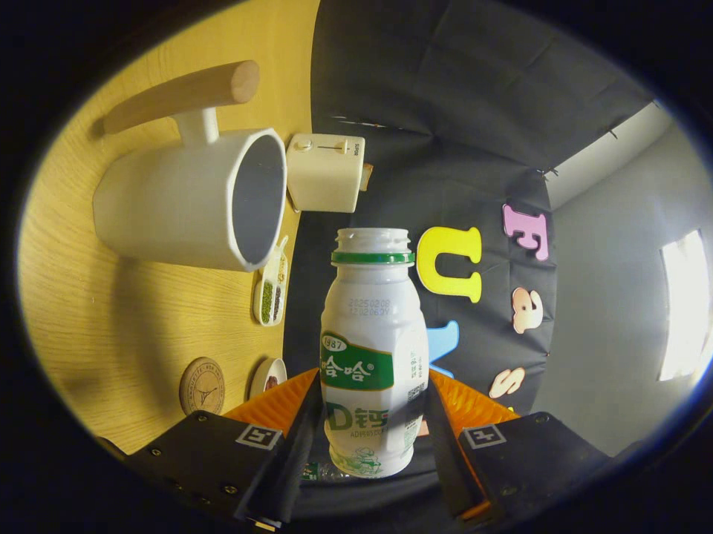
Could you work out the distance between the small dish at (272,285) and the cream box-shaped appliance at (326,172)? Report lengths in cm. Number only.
30.0
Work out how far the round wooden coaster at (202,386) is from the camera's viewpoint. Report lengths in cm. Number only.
20.5
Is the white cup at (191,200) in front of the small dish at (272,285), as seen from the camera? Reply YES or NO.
YES
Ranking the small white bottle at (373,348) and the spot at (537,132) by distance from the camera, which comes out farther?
spot at (537,132)
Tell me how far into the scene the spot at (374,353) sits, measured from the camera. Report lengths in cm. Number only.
9.9
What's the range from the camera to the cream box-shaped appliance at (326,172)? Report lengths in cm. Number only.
49.4
